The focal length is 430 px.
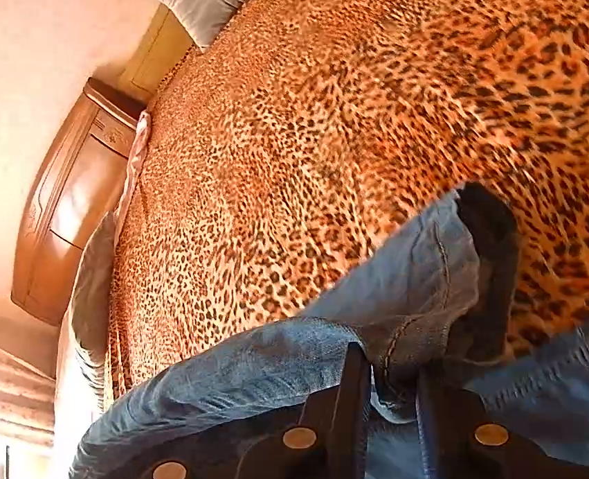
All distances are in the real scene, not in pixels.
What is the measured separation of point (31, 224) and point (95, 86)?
936mm

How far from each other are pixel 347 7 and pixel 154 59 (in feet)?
4.605

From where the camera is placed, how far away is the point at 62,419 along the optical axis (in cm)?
194.5

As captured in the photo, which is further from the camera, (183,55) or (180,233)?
(183,55)

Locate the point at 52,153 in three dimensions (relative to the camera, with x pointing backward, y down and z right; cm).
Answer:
(-189.6, -42.2, -125.9)

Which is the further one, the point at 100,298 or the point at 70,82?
the point at 70,82

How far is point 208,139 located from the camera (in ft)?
2.707

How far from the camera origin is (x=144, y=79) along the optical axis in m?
1.775

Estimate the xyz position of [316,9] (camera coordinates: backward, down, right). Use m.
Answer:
(-0.679, -0.406, 0.022)

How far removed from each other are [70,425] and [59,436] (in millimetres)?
469

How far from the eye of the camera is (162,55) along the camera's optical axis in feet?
5.566

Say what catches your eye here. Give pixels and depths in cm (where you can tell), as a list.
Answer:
- pants [414,280]
- nightstand [75,197]: 204.8 cm

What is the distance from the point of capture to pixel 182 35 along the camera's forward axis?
1.634m

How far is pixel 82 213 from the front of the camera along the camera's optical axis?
6.923 feet

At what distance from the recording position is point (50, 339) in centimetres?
275.7

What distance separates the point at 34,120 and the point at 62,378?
1383 mm

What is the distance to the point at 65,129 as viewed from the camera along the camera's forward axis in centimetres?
182.5

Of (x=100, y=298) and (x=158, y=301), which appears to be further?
(x=100, y=298)
